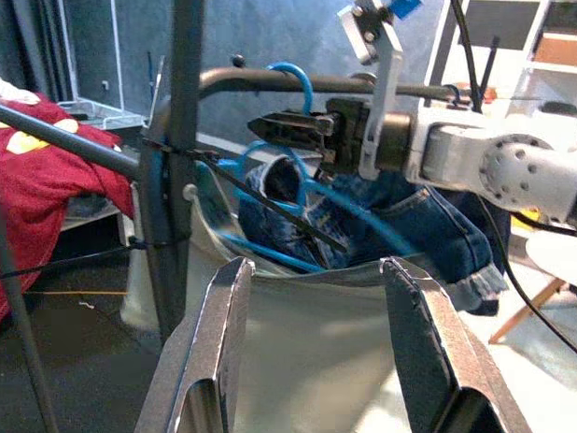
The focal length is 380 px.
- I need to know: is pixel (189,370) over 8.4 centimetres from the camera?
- No
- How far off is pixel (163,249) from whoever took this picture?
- 24.9 centimetres
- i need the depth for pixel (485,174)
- 26.6 centimetres
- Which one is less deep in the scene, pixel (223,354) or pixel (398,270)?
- Pixel (223,354)
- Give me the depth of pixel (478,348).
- 7.0 centimetres
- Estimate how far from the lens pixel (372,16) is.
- 27.6 centimetres
